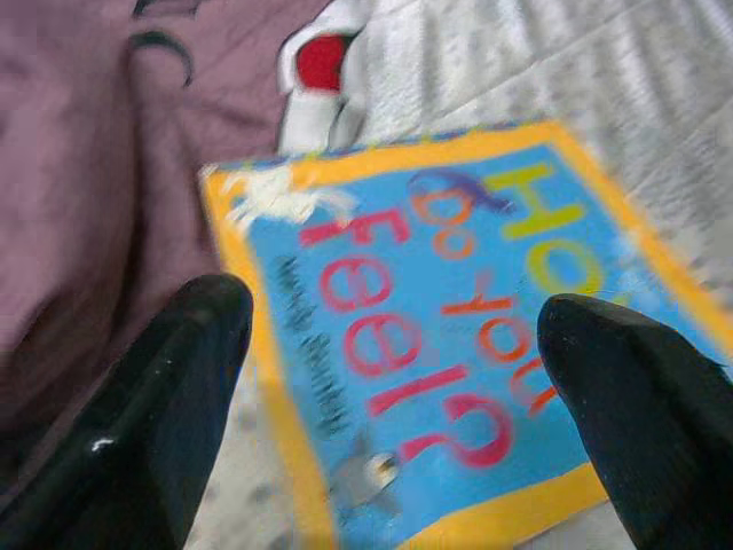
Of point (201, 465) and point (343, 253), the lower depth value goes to point (201, 465).
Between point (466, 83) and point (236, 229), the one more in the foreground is point (236, 229).
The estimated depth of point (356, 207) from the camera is 17.9 centimetres.
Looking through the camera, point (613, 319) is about 7.8 centimetres away.
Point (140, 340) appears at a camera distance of 7.0 centimetres.
